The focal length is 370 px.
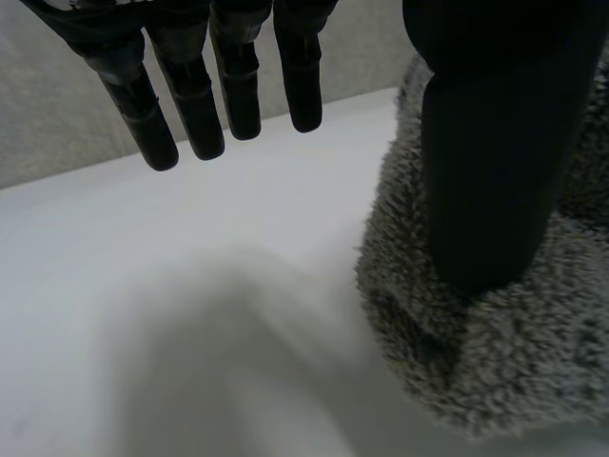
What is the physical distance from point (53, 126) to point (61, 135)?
0.02 m

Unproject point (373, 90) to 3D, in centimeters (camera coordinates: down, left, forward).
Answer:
(-34.2, -16.5, 90.5)

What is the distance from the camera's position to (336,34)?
0.80 m

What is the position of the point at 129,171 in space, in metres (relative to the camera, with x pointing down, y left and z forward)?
(-0.085, 0.250, 0.530)

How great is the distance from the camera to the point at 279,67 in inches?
29.12

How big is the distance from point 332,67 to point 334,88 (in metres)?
0.04

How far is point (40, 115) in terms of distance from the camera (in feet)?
1.78

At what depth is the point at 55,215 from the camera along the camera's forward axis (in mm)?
420

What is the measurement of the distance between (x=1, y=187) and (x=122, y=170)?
179mm

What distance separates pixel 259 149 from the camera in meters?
0.57

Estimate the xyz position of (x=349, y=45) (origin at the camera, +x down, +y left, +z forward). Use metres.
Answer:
(-0.414, -0.098, 0.824)

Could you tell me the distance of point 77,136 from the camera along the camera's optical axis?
1.895 ft

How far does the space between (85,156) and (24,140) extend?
0.261 feet

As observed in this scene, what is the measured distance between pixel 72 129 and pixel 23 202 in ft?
0.51

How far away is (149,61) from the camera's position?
601 mm

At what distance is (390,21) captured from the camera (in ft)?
2.86

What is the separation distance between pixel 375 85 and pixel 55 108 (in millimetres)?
668

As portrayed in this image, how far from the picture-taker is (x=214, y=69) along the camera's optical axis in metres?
0.67
